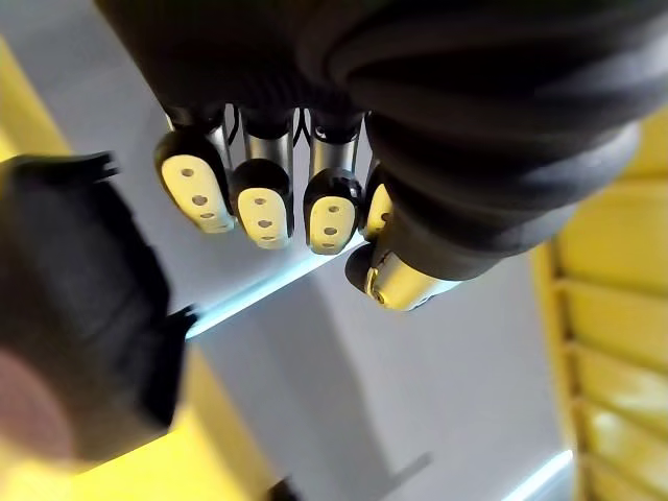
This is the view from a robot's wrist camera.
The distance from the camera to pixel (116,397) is 15.2 centimeters.
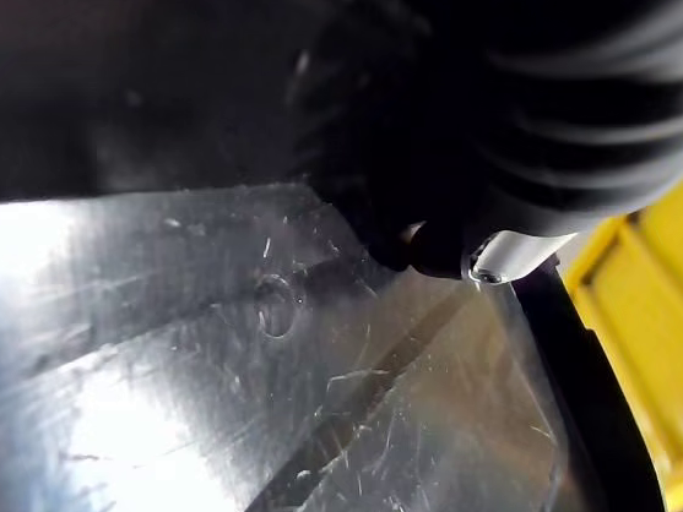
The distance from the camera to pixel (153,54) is 4.7 centimeters.
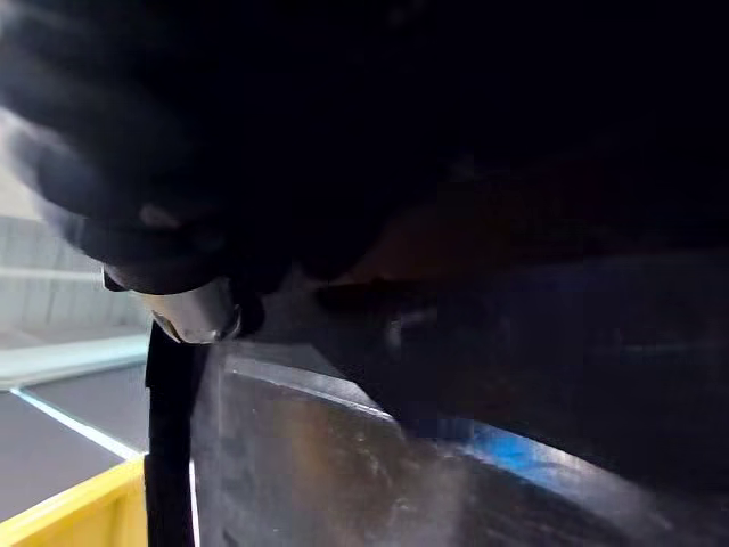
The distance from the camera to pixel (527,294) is 6.5 centimeters.
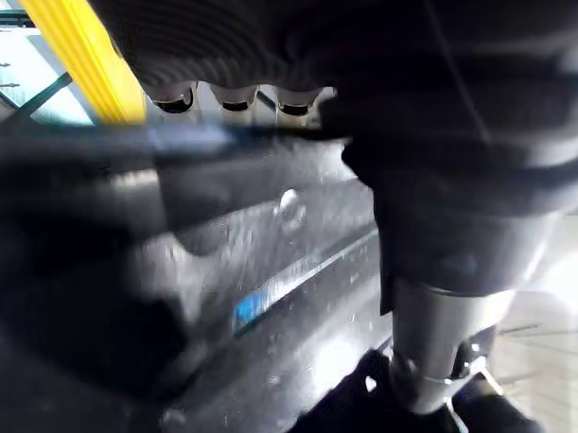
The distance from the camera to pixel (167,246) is 13.5 centimeters.
